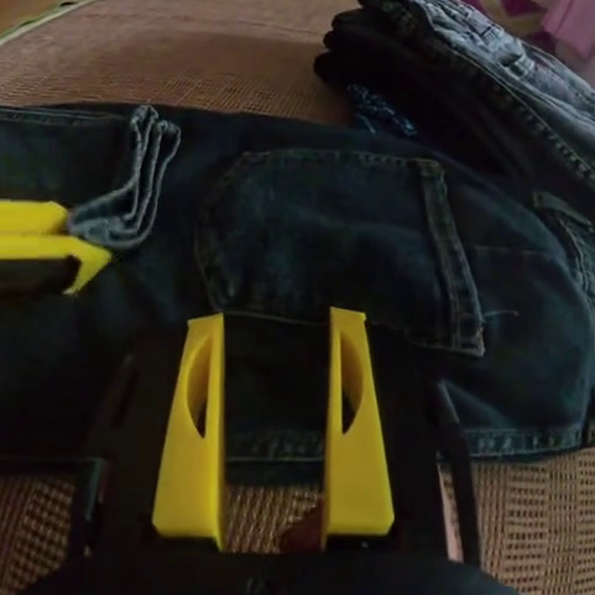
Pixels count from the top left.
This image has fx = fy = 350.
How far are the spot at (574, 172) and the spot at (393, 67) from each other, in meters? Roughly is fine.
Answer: roughly 0.19 m
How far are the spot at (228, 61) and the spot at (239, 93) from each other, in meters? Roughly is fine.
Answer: roughly 0.10 m
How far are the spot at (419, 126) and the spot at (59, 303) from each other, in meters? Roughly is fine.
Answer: roughly 0.34 m
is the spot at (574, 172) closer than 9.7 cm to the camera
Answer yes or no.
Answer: no
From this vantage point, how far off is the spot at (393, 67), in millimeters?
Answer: roughly 292 mm
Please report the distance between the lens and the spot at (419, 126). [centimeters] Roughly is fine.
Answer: roughly 31 cm
